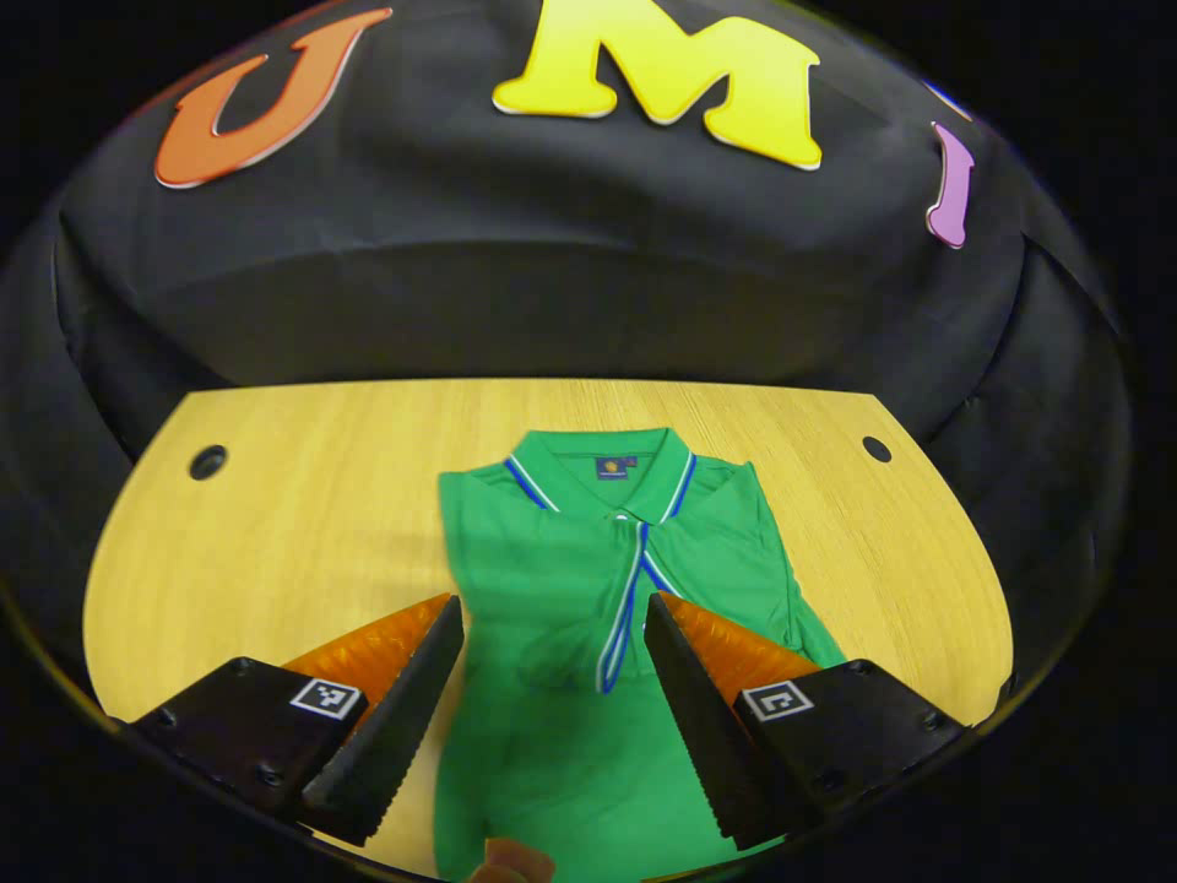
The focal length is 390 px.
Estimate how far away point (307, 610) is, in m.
0.219
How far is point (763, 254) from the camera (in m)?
0.328
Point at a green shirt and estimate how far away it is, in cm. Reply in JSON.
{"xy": [609, 519], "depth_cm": 30.1}
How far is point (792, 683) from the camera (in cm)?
6.6
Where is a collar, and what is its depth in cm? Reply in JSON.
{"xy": [560, 488], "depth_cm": 31.8}
